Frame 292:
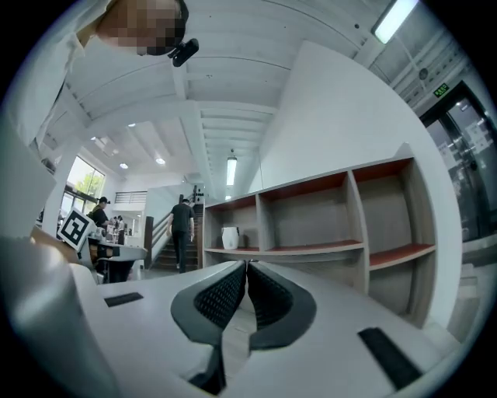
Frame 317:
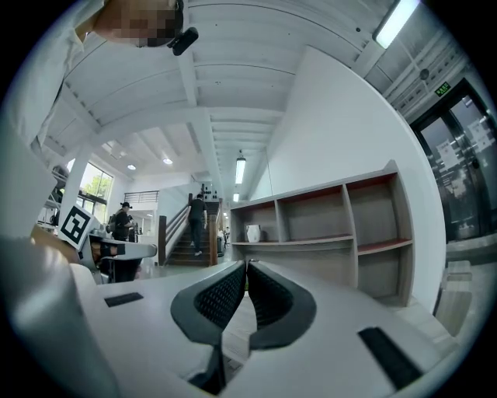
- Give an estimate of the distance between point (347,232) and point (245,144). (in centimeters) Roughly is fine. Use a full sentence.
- The distance separating point (347,232) and point (245,144) is roughly 248cm.
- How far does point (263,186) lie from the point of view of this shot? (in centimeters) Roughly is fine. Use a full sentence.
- The camera is separated from point (263,186) by 283cm.
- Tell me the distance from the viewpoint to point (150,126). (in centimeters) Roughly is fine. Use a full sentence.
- Point (150,126) is at a depth of 130cm.
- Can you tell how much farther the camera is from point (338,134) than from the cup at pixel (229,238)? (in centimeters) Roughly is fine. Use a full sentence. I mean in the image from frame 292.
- How much farther point (338,134) is than the cup at pixel (229,238) from the camera: 11cm.
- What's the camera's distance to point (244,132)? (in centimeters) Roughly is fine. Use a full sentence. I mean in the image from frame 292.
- The distance between the camera and point (244,132) comes out to 203cm.
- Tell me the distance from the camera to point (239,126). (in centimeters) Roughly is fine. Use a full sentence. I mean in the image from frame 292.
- Measured from the camera, point (239,126) is 189cm away.
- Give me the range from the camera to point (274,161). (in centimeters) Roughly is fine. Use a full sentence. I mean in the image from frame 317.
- The camera sees point (274,161) at a depth of 207cm.
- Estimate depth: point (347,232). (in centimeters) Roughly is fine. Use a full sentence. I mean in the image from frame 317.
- The photo places point (347,232) at a depth of 43cm.
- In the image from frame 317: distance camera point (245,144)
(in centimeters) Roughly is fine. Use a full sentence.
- From the lens, point (245,144) is about 243cm away.
